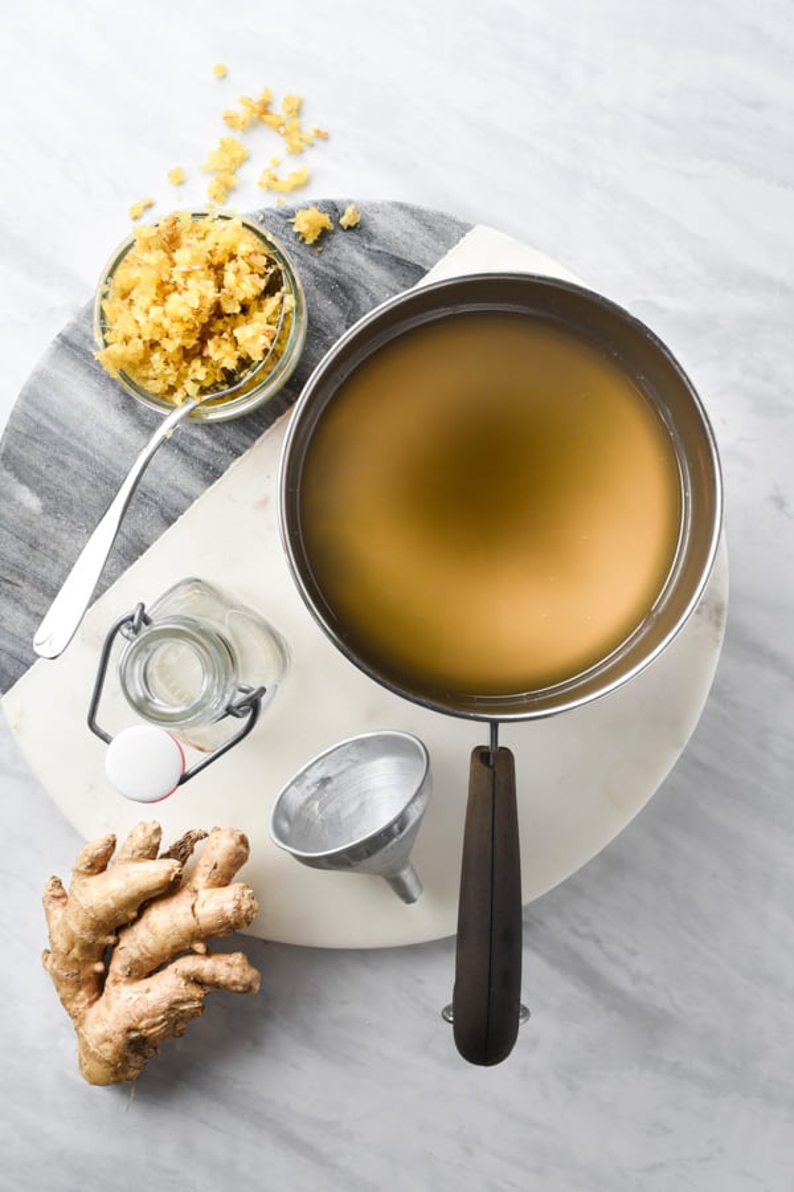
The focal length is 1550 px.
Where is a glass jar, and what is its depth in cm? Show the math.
Pixel: (253, 378)
Edges: (94, 327), (303, 341)
Apparent span = sqrt((303 - 94)^2 + (341 - 327)^2) = 209 px
True span ≈ 8.8 cm
Depth = focal length * true span / apparent span = 1550 * 8.8 / 209 = 65.3 cm
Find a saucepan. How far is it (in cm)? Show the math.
Pixel: (496, 538)
Edges: (486, 1062), (507, 273)
Apparent span = sqrt((507 - 486)^2 + (1062 - 273)^2) = 789 px
True span ≈ 28.6 cm
Depth = focal length * true span / apparent span = 1550 * 28.6 / 789 = 56.2 cm
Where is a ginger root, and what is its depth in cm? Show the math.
Pixel: (144, 942)
Edges: (81, 1072), (200, 831)
Apparent span = sqrt((200 - 81)^2 + (1072 - 831)^2) = 269 px
True span ≈ 11.8 cm
Depth = focal length * true span / apparent span = 1550 * 11.8 / 269 = 68.0 cm
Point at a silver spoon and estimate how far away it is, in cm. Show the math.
Pixel: (99, 550)
Edges: (41, 656), (189, 399)
Apparent span = sqrt((189 - 41)^2 + (656 - 399)^2) = 297 px
True span ≈ 12.0 cm
Depth = focal length * true span / apparent span = 1550 * 12.0 / 297 = 62.6 cm
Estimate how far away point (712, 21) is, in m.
0.724
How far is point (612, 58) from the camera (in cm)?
72.3
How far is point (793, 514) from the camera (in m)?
0.719
